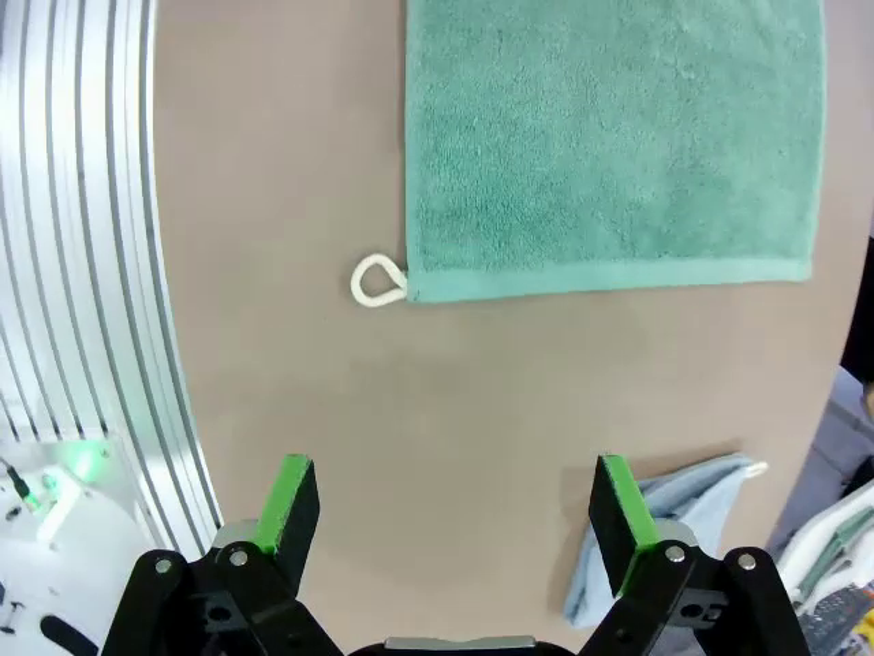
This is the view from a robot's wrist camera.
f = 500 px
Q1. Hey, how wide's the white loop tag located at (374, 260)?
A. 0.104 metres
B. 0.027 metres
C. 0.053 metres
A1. B. 0.027 metres

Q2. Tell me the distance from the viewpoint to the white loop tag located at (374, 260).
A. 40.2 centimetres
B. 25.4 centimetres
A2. B. 25.4 centimetres

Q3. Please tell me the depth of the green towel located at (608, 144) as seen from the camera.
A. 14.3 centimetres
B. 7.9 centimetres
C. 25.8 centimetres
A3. C. 25.8 centimetres

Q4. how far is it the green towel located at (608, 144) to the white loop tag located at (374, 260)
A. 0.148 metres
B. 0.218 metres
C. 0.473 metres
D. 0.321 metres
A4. A. 0.148 metres

